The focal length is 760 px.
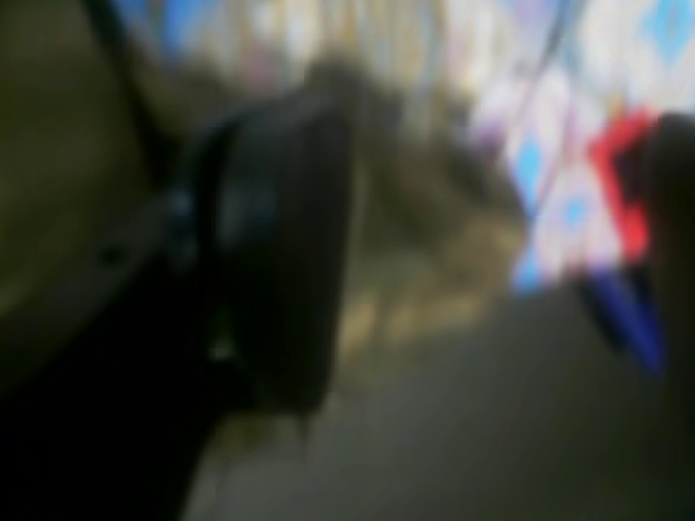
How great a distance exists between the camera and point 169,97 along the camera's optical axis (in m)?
0.22

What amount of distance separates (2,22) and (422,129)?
0.398ft

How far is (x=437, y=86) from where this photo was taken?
245 mm

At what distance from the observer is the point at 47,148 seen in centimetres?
21.6

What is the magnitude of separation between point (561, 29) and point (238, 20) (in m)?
0.11

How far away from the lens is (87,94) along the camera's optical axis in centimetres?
21.3

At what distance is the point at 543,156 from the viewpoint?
27.2cm

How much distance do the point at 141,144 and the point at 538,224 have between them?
14.5 centimetres

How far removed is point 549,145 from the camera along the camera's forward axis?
271 millimetres

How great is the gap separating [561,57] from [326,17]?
8.7cm

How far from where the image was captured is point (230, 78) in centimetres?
22.2

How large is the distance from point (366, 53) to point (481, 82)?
43mm

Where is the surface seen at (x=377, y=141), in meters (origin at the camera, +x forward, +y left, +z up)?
(0.246, -0.011, 0.039)

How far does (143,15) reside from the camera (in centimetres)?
20.9

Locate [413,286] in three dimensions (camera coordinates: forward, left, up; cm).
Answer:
(27.8, -2.5, -0.9)

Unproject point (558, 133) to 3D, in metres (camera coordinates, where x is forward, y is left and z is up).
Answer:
(0.270, -0.078, 0.047)

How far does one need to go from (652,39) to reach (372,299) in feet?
0.47

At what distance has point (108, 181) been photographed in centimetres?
22.5
